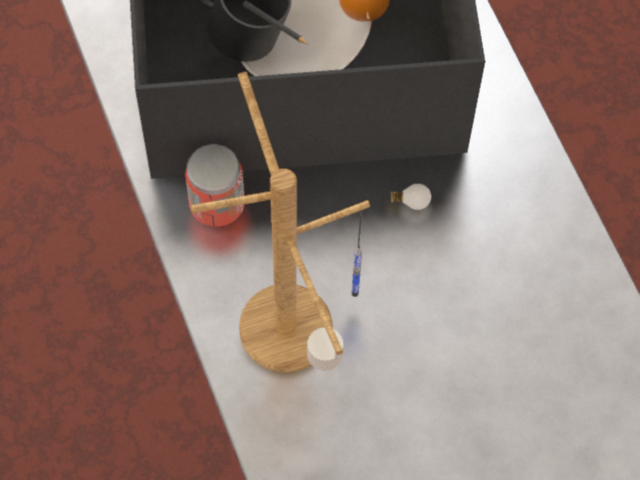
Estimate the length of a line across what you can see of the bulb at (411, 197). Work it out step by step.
True size ~ 4.8 cm
Endpoints: (391, 197), (430, 197)
Apparent size = 430 - 391 = 39 px
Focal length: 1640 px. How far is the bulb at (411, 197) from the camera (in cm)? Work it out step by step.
Depth = focal length * true size / apparent size = 1640 * 4.8 / 39 = 201.8 cm
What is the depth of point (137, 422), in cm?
271.2
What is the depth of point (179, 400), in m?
2.729
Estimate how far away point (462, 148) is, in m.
2.054
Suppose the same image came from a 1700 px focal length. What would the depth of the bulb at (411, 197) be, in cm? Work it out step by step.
Depth = focal length * true size / apparent size = 1700 * 4.8 / 39 = 209.2 cm
